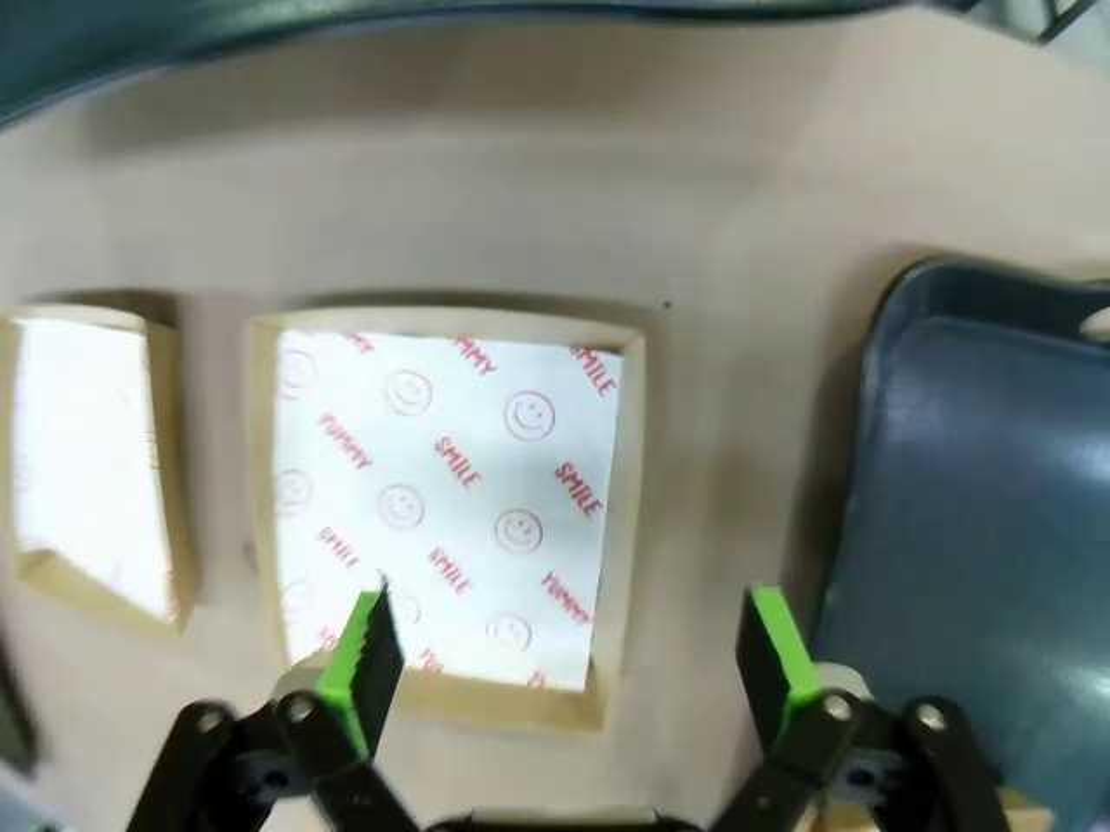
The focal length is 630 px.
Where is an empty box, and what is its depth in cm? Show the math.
Location: (448, 493)
Opposite edges: (254, 507), (636, 524)
Apparent size = √((636 − 254)² + (524 − 507)²) = 382 px
Real size ≈ 14.0 cm
Depth = focal length × real size ÷ apparent size = 630 × 14.0 ÷ 382 = 23.1 cm
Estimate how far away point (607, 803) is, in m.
0.258
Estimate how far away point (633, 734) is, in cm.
24.6
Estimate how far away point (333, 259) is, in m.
0.214
